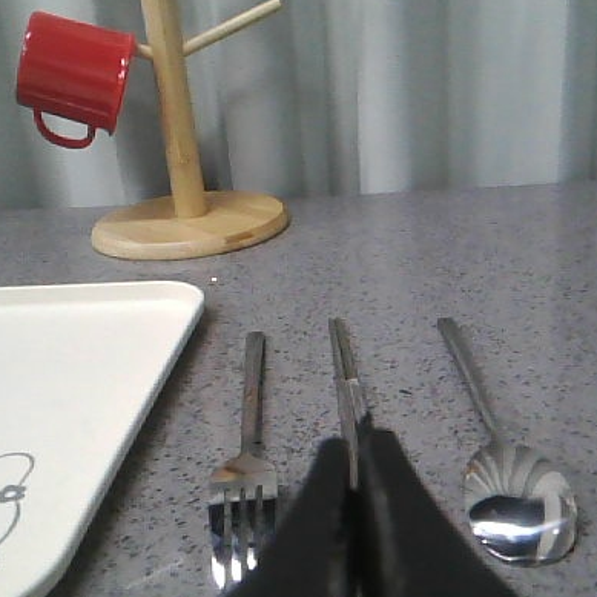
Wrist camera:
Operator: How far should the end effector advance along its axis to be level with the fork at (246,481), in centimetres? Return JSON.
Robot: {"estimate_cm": 12.0}
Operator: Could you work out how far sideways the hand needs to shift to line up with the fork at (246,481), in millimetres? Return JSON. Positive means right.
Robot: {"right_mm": -38}
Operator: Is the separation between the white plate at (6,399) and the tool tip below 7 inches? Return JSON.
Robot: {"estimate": false}
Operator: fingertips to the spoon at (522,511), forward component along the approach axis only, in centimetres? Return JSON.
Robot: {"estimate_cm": 11.0}
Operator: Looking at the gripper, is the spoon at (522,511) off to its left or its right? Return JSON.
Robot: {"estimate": "right"}
